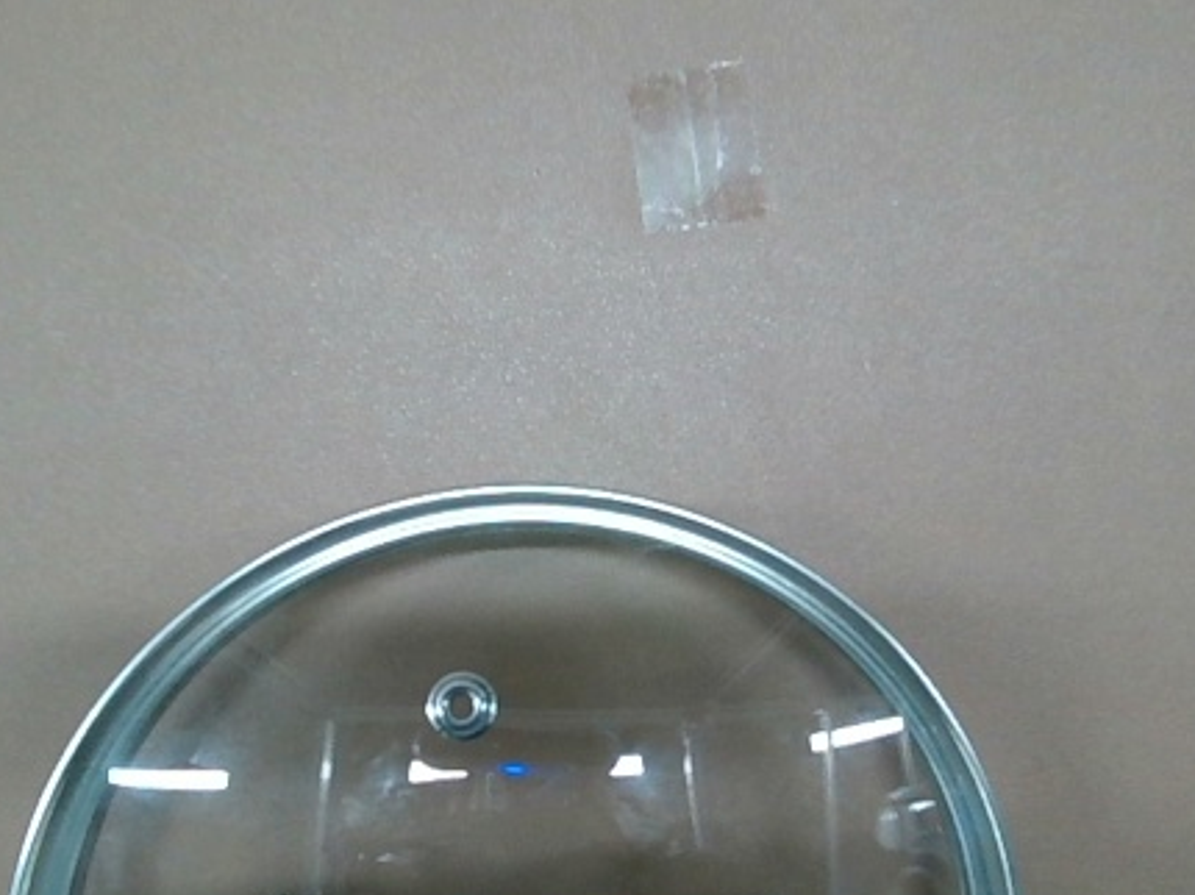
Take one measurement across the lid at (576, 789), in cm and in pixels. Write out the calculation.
Real size ≈ 15.7 cm
Edges: (50, 784), (987, 794)
Apparent size = √((987 − 50)² + (794 − 784)²) = 937 px
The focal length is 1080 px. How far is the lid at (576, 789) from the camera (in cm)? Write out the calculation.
Distance = focal length × real size ÷ apparent size = 1080 × 15.7 ÷ 937 = 18.1 cm
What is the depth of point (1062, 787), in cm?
21.0
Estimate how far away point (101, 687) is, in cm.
20.4
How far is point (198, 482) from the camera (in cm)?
20.3
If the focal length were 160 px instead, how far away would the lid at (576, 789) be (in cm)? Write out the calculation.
Distance = focal length × real size ÷ apparent size = 160 × 15.7 ÷ 937 = 2.7 cm
